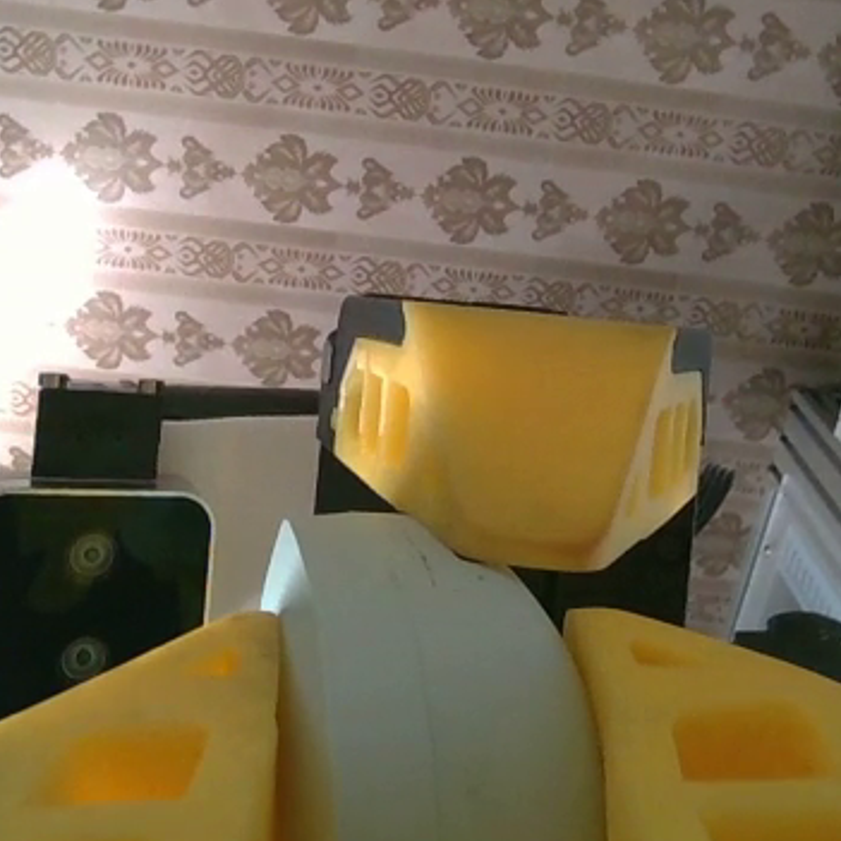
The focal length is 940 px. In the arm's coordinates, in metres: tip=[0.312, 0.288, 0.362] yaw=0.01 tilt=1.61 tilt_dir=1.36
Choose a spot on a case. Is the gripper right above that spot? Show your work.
Case: at (415, 662)
Going straight down, the gripper lands: right of the image
Gap right in the image ≈ 0.011 m, after correcting for the viewing angle (in raw pixels, the point is left of the landing spot)
Gap up in the image ≈ -0.017 m
Image right, in the arm's axes = (cos(yaw), sin(yaw)) = (cos(0.01), sin(0.01)) = (1.000, 0.010)
Image up, in the arm's axes = (-sin(yaw), cos(yaw)) = (-0.010, 1.000)
Move = gap right × image right + gap up × image up = 0.011 × (1.000, 0.010) + (-0.017) × (-0.010, 1.000) = (0.011, -0.017) m
Target = tip + move = (0.312, 0.288) + (0.011, -0.017) = (0.323, 0.271) m
Distance to move = √(0.011² + (-0.017)²) = 0.02025 m
Lined up (within 0.02 m)? 0.02025 ≥ 0.02, so no
